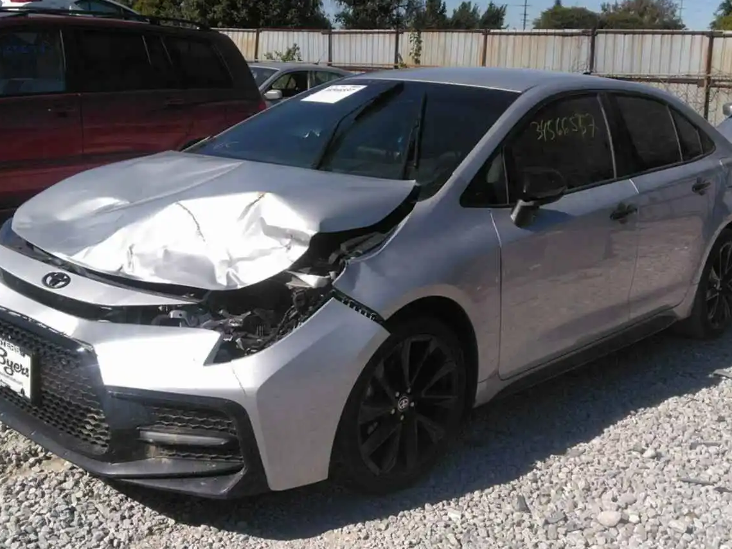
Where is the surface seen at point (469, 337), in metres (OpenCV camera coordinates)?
(0.42, 0.25, 3.61)

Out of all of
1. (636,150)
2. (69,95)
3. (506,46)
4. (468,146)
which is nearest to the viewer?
(468,146)

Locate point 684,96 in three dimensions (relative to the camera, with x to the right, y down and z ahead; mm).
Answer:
(5609, -3124, 15263)

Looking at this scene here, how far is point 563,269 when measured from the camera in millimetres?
3989

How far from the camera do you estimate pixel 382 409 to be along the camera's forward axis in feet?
10.8

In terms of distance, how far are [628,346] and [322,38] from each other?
17.9m

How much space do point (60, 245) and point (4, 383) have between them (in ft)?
1.82

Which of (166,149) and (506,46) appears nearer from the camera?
(166,149)

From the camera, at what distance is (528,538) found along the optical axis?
3268 millimetres

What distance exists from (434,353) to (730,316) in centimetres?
294

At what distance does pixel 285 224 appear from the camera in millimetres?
3251

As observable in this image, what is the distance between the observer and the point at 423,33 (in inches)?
759

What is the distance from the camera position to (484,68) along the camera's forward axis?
4.62 m

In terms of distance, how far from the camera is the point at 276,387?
2.94m

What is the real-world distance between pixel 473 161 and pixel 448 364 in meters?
0.90

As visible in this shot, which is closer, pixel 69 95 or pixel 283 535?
pixel 283 535

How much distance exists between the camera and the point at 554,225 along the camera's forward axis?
3914 mm

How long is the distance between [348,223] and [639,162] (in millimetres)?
2119

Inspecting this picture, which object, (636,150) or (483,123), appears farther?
(636,150)

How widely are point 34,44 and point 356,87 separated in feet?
10.5

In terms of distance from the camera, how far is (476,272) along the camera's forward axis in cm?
353

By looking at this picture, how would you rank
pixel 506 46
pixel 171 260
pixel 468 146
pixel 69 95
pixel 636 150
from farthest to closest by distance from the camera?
pixel 506 46 → pixel 69 95 → pixel 636 150 → pixel 468 146 → pixel 171 260

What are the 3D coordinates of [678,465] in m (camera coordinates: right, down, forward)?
(1.35, 0.82, 3.84)
